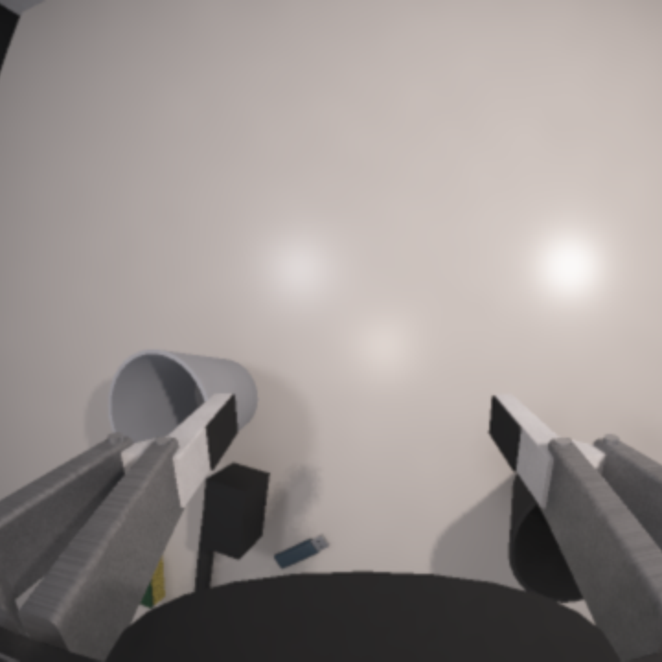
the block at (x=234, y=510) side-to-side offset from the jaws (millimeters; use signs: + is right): -101
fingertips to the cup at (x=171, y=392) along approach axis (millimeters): 190
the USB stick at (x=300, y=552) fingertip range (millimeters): 267
